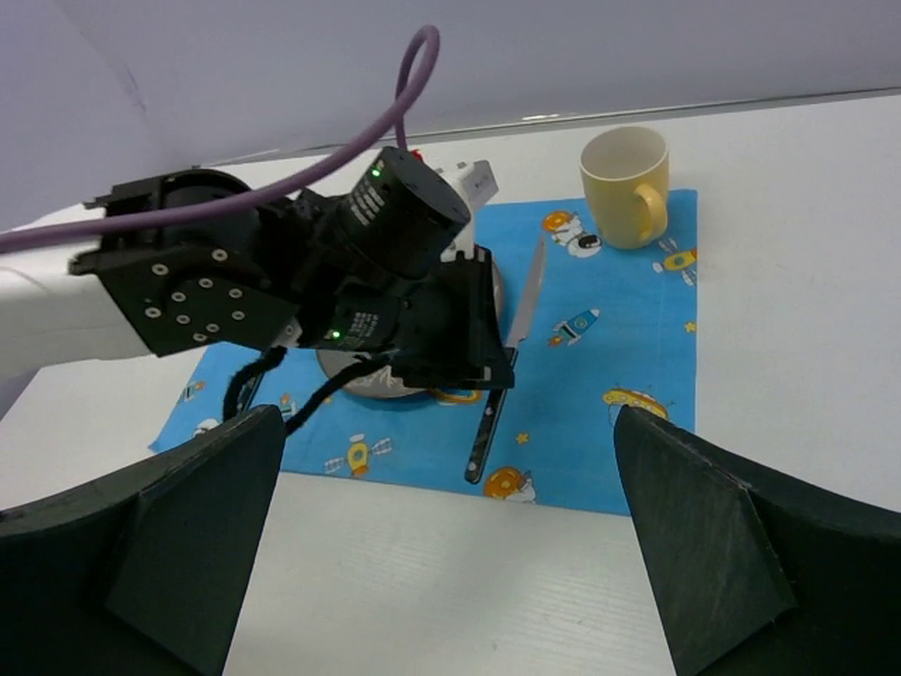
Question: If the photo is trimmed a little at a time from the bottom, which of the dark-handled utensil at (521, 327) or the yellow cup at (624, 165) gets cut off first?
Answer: the dark-handled utensil

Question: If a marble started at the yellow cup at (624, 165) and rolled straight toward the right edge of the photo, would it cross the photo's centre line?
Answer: no

